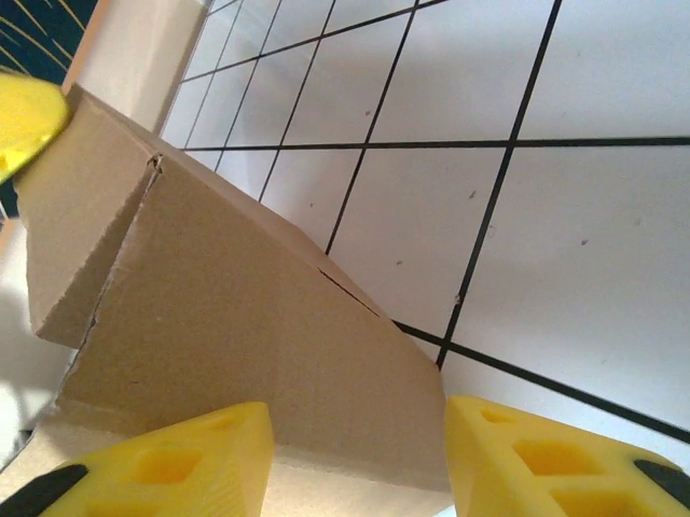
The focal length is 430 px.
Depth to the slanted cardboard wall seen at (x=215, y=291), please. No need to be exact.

about 10 cm

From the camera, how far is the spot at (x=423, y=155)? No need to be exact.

about 24 cm

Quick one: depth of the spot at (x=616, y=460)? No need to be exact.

about 6 cm

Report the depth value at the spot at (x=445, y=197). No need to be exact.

about 22 cm

